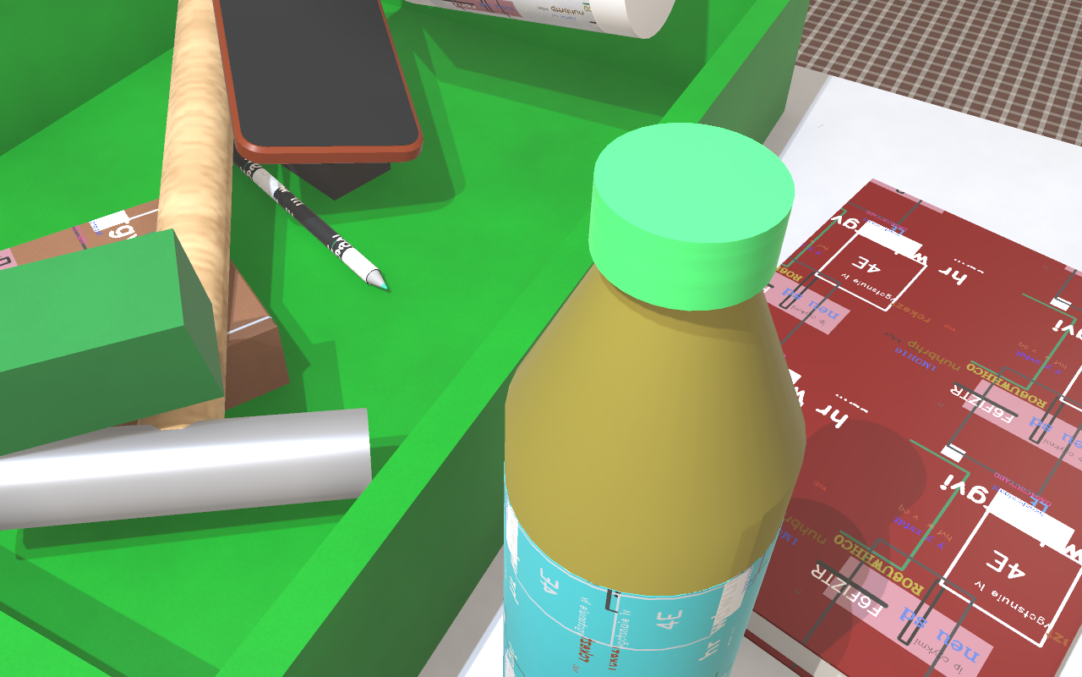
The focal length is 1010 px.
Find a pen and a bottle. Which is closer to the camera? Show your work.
Pen: at (310, 221), depth ≈ 40.6 cm
Bottle: at (654, 421), depth ≈ 16.1 cm
Depths: 16.1 < 40.6
Answer: bottle
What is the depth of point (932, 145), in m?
0.474
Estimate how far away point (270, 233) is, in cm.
41.0
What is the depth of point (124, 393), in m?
0.268
